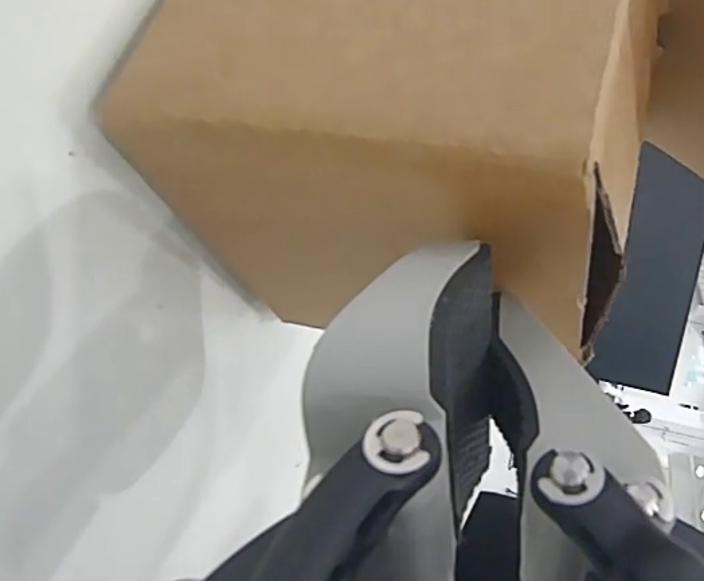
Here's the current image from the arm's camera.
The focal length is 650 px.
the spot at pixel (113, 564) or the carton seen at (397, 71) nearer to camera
the carton seen at (397, 71)
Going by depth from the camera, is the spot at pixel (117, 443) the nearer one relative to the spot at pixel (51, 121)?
no
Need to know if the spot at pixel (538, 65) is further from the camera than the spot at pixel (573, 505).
yes
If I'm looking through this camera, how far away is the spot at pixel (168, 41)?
11.8 cm
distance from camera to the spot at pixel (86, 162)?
11.8 cm
